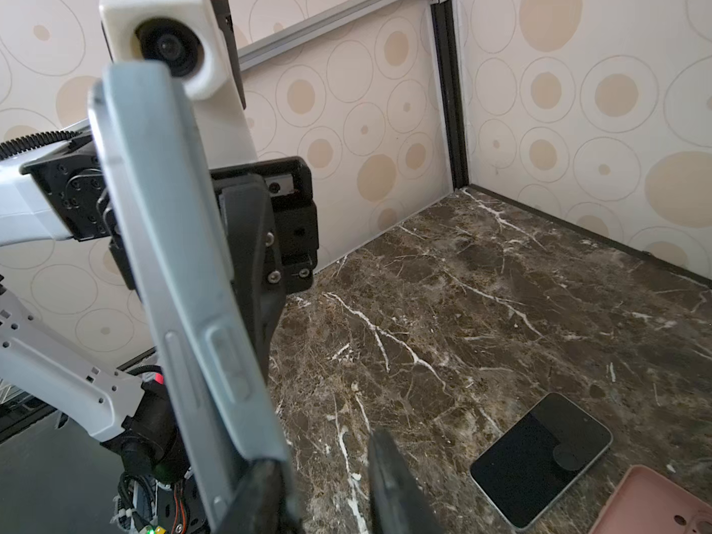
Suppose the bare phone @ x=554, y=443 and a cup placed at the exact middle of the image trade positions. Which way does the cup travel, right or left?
right

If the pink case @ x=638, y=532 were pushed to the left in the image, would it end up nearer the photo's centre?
yes

